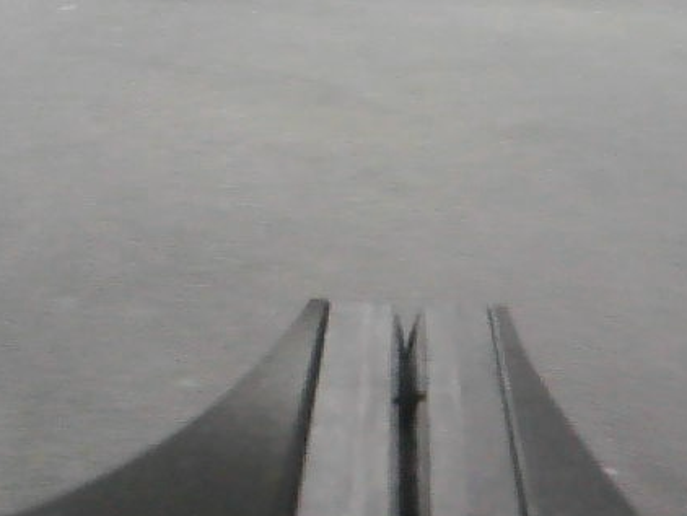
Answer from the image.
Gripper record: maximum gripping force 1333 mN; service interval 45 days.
Prompt: Compute the depth of the point @ (378, 108) in camera coordinates.
Response: 0.552 meters

Prompt: How far off is point (529, 368) from whoever took this picture?
Response: 0.104 meters

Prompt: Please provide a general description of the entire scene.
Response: The photo shows a plain, slightly blurry grey surface with a few faint pale specks. A gripper extends upward from the bottom edge, with a pair of light grey fingers side by side and darker flared parts on either side. No object is held between the fingers.

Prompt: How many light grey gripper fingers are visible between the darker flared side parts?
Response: There are two light grey gripper fingers.

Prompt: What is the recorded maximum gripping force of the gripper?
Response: The recorded maximum gripping force is 1333 mN.

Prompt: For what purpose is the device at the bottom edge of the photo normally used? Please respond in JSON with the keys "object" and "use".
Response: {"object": "gripper", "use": "grasping and holding objects"}

